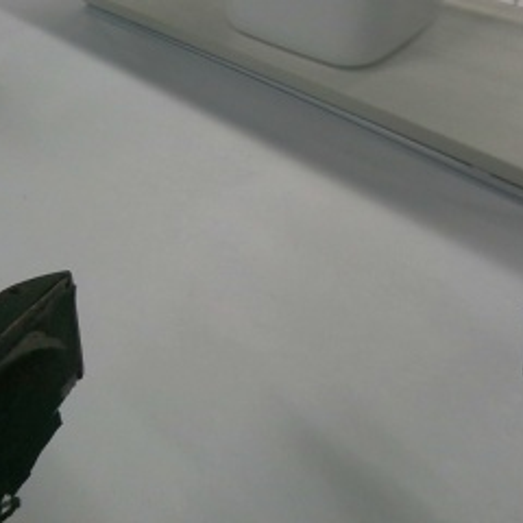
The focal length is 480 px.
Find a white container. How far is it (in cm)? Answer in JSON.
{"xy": [347, 33], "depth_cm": 25.2}
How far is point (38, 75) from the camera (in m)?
0.32
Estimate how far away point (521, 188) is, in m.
0.21
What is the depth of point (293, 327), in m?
0.19
